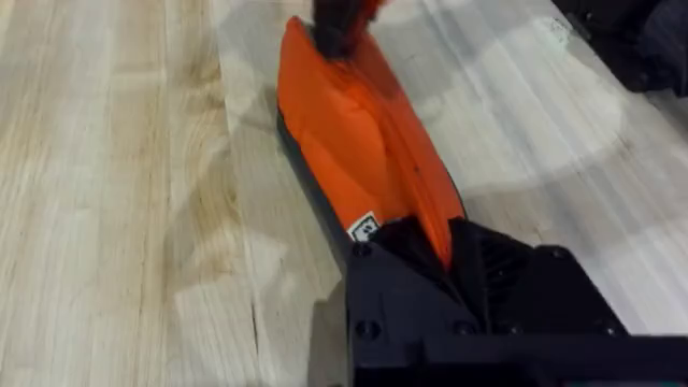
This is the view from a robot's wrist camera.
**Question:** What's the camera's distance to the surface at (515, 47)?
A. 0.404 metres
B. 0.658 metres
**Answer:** A. 0.404 metres

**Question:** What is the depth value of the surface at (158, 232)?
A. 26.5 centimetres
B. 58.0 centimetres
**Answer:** A. 26.5 centimetres

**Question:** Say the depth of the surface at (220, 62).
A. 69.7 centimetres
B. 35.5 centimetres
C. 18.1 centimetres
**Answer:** B. 35.5 centimetres

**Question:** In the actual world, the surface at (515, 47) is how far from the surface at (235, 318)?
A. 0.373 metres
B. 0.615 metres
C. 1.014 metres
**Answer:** A. 0.373 metres

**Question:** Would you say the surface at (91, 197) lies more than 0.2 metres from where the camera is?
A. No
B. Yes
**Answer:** B. Yes

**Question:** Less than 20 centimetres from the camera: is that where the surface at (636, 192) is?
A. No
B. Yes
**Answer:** A. No

